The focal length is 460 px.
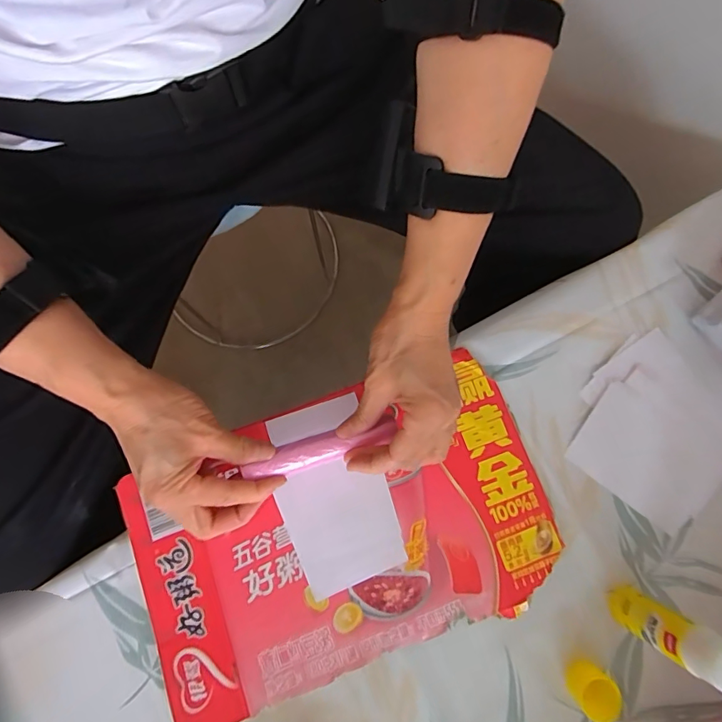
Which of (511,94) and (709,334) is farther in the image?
(709,334)

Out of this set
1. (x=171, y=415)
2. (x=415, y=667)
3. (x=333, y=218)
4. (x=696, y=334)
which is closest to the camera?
(x=171, y=415)

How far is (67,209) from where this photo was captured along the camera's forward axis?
35.5cm

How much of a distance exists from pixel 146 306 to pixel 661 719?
528 mm

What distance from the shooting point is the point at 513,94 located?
0.24 metres

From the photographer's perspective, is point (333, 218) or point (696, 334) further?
point (333, 218)

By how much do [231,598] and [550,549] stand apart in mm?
253

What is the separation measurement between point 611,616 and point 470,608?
11.2 cm

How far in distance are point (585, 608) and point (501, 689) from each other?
3.53 inches

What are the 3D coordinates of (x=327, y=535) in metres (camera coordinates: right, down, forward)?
(-0.027, 0.140, 0.378)

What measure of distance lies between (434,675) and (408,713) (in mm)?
33

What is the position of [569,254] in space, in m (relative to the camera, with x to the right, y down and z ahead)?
(0.206, -0.106, 0.454)

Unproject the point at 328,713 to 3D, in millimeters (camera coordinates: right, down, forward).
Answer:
(-24, 264, 359)

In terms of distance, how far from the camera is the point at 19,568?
35.1 centimetres

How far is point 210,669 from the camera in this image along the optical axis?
0.35 meters

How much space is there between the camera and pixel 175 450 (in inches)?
11.83

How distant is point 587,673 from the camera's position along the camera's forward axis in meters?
0.35

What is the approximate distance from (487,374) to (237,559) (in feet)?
0.83

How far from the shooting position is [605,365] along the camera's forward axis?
0.40 meters

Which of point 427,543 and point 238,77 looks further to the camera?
point 427,543

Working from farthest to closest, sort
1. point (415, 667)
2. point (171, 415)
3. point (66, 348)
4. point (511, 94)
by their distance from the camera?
point (415, 667)
point (171, 415)
point (66, 348)
point (511, 94)

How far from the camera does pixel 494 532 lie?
1.229 ft

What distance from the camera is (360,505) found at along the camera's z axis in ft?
1.26
